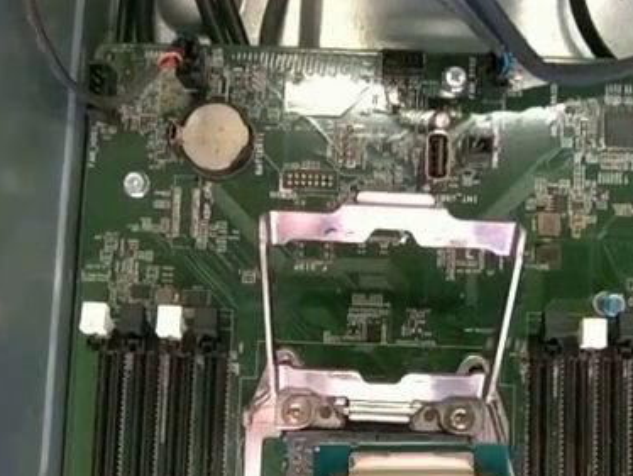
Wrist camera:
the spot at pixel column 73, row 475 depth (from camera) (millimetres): 195
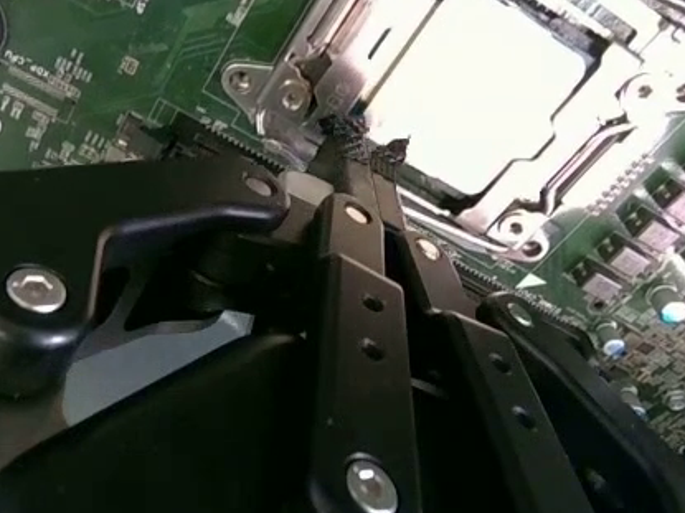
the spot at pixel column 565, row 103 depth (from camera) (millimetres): 157
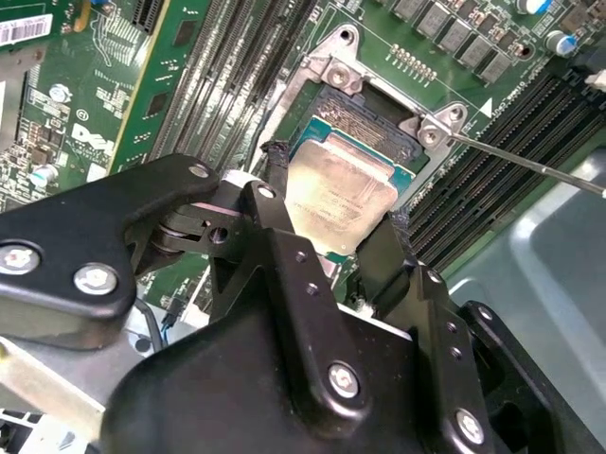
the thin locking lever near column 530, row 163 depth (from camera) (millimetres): 116
